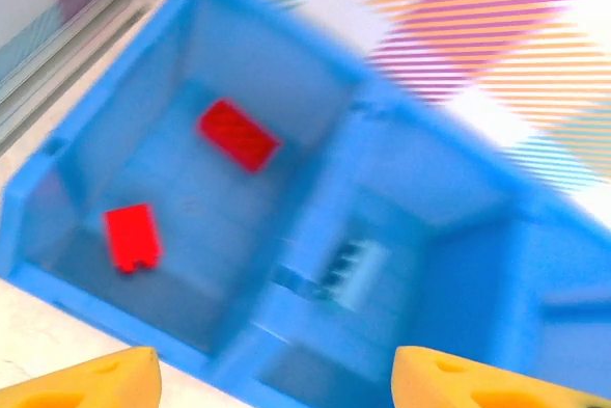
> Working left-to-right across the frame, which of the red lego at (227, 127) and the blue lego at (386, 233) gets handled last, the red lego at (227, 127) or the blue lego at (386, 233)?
the blue lego
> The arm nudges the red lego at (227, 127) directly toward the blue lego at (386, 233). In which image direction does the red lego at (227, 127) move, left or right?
right
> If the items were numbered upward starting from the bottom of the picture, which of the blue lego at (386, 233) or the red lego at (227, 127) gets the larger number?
the red lego
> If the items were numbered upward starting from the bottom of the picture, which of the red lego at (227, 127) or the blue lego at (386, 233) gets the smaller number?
the blue lego
